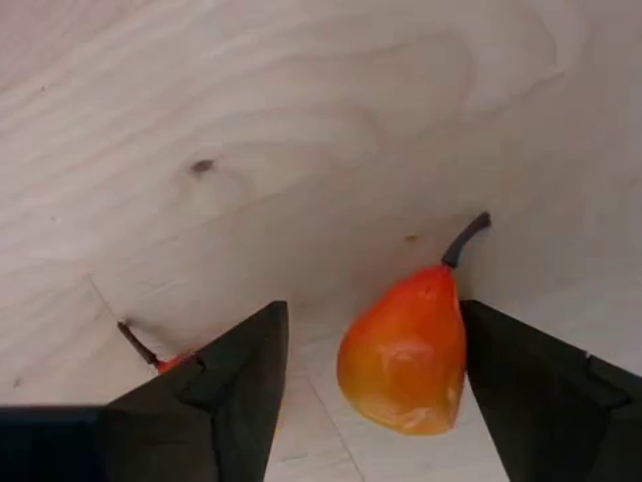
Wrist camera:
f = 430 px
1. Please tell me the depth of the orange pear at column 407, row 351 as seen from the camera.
3.5 inches.
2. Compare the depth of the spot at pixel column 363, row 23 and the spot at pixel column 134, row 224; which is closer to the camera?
The spot at pixel column 363, row 23.
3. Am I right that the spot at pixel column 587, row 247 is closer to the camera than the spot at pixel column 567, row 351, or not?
No.
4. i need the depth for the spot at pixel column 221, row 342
3.1 inches.
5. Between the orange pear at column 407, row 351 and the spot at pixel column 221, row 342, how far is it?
1.5 inches.
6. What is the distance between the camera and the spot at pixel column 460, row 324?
3.7 inches.
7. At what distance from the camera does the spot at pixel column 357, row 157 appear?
3.8 inches.
